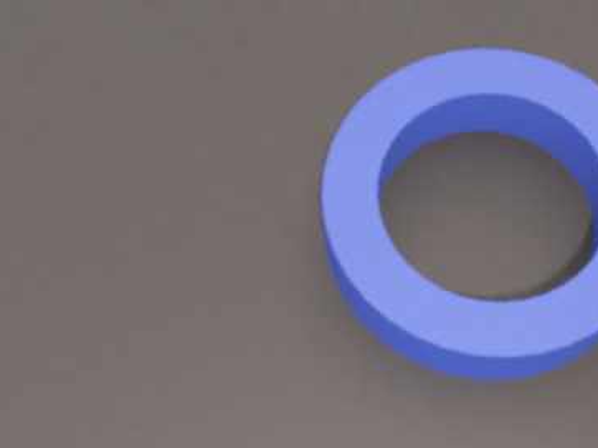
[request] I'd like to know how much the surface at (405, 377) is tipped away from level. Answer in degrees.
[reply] 0
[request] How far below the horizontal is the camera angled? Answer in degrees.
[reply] 64
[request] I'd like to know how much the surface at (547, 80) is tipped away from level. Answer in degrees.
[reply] 0
